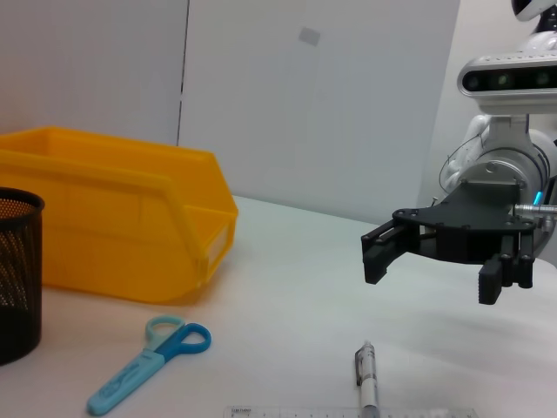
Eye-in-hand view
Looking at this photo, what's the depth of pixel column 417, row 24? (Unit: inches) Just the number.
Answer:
30.0
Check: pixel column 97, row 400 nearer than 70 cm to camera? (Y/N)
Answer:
Y
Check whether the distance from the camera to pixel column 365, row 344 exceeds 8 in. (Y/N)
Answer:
Y
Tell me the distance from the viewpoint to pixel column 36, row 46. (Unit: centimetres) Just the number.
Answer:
55.0
